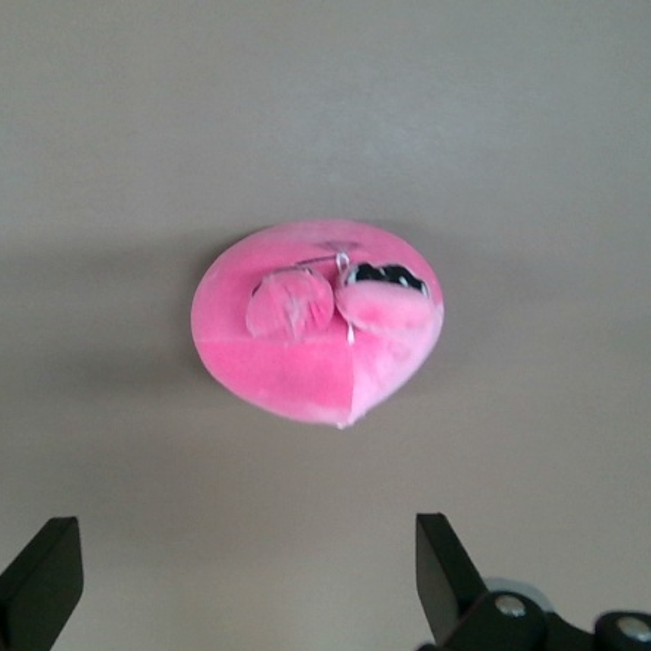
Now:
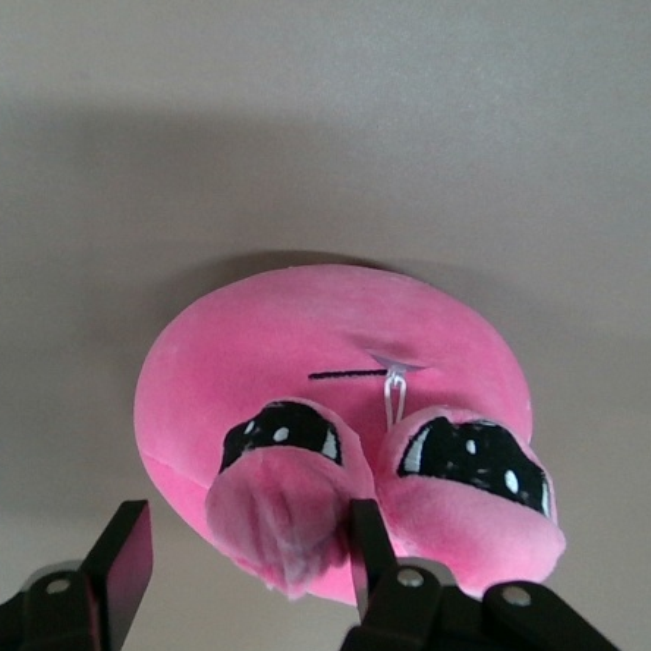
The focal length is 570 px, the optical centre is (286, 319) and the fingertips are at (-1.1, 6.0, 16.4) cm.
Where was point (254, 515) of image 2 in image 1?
[271, 303]
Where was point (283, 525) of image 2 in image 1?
[286, 298]
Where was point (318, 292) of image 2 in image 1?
[295, 229]
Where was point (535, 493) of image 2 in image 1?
[417, 286]
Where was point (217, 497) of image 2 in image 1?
[250, 307]
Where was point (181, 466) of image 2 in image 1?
[227, 335]
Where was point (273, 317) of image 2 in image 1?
[270, 241]
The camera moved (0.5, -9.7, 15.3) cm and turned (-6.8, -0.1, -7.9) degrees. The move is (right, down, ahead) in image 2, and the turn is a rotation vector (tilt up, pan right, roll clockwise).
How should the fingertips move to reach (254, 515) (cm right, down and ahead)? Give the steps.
Same point in image 1: (271, 303)
Lens distortion: small
With the camera's turn undone = (271, 303) rotated by (6.8, 0.1, 7.9) degrees = (279, 233)
Disparity in y = 233 - 515 = -282 px
Pixels from centre = 233 - 319 = -86 px
Depth = (focal length * move down - pixels from centre * move ahead) / disparity = (570 * (-9.7) - (-86) * 15.3) / (-282) = (-5529 - (-1315.8)) / (-282) = -4213.2 / (-282) = 14.9 cm
Right of the camera = (x - centre x) * depth / focal length = (254 - 286) * 14.9 / 570 = -0.8 cm
Down from the camera = (y - centre y) * depth / focal length = (515 - 319) * 14.9 / 570 = 5.1 cm
From the fingertips = (right, down, depth) - fingertips = (-0.8, 5.1, 14.9) - (-1.1, 6.0, 16.4) = (0.3, -0.9, -1.5) cm
Would closing now pinch that exact spot? yes
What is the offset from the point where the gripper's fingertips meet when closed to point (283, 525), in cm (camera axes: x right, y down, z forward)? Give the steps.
Same point in image 1: (286, 298)
Lens distortion: small
With the camera's turn undone = (286, 298) rotated by (6.8, 0.1, 7.9) degrees = (295, 230)
Disparity in y = 230 - 525 = -295 px
Pixels from centre = 230 - 319 = -89 px
Depth = (focal length * move down - pixels from centre * move ahead) / disparity = (570 * (-9.7) - (-89) * 15.3) / (-295) = (-5529 - (-1361.7)) / (-295) = -4167.3 / (-295) = 14.1 cm
Right of the camera = (x - centre x) * depth / focal length = (283 - 286) * 14.1 / 570 = -0.1 cm
Down from the camera = (y - centre y) * depth / focal length = (525 - 319) * 14.1 / 570 = 5.1 cm
From the fingertips = (right, down, depth) - fingertips = (-0.1, 5.1, 14.1) - (-1.1, 6.0, 16.4) = (1.0, -0.9, -2.3) cm
Would closing now pinch that exact spot? maybe
